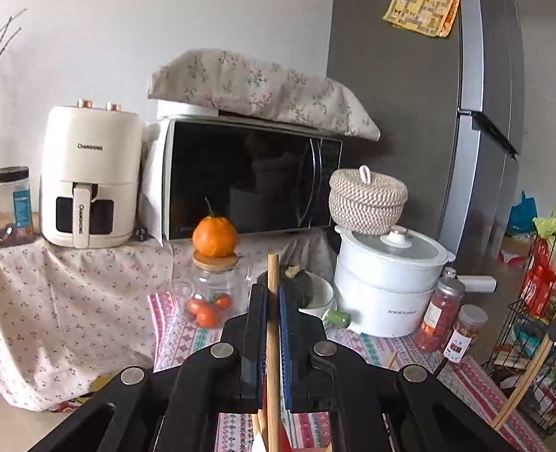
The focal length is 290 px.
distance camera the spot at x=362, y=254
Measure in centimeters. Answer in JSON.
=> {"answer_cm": 51.6}
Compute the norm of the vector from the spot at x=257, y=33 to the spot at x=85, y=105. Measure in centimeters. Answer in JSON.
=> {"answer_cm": 65.5}
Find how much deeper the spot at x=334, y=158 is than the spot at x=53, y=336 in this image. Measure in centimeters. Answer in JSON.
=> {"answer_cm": 29.1}
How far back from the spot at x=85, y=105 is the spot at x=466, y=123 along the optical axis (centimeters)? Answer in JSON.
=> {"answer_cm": 12.9}
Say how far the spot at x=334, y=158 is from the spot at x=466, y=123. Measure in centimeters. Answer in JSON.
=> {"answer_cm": 38.9}
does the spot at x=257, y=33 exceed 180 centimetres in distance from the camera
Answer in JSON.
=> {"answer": false}
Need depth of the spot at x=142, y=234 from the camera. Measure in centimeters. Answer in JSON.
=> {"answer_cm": 63.3}
